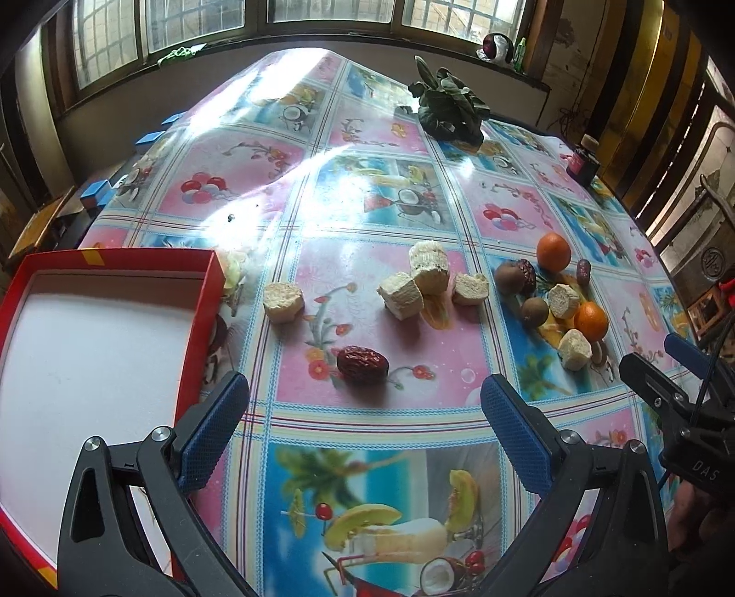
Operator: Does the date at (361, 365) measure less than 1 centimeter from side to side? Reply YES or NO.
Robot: NO
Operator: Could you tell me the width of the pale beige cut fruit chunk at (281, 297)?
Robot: roughly 2.5 centimeters
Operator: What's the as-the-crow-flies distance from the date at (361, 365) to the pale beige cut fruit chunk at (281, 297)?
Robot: roughly 6.3 centimeters
